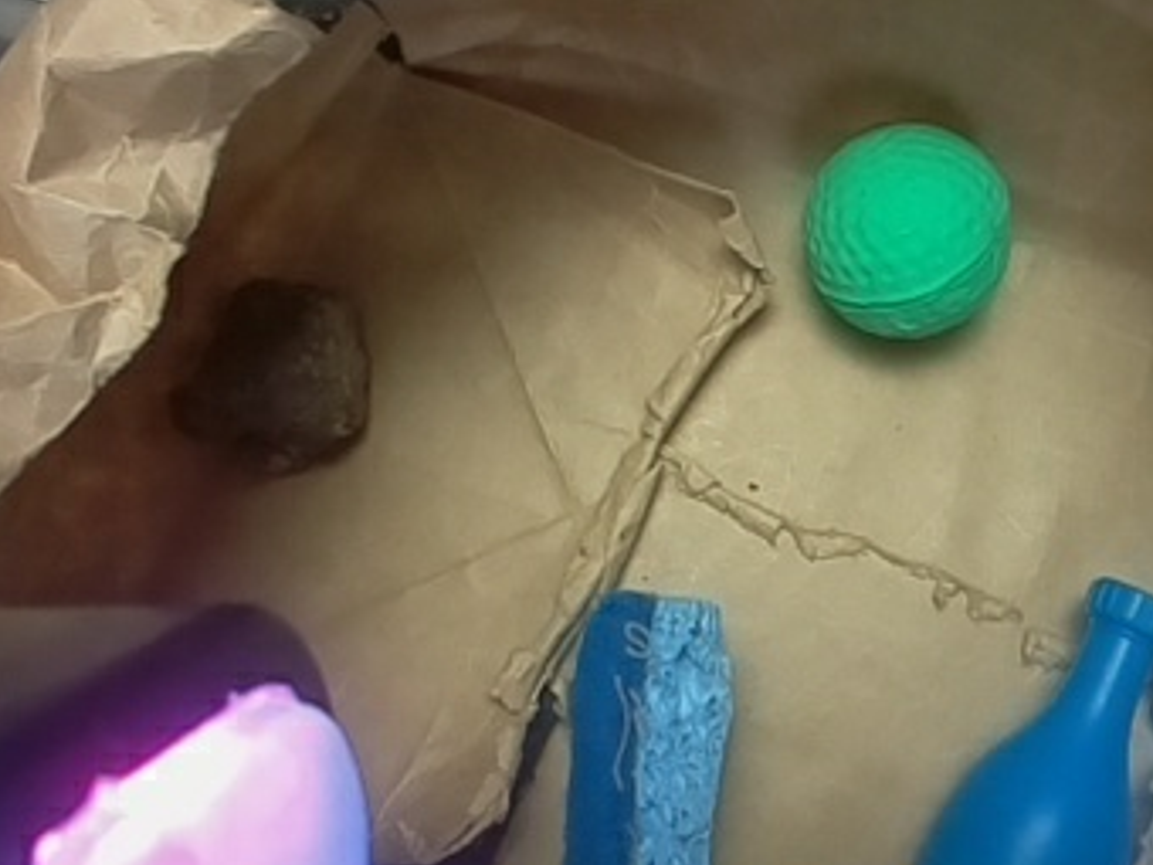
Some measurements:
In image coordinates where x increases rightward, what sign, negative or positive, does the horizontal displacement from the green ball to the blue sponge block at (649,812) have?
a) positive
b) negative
b)
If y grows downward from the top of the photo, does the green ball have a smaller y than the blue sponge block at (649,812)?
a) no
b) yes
b)
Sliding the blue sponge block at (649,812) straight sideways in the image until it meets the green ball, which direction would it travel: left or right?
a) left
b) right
b)
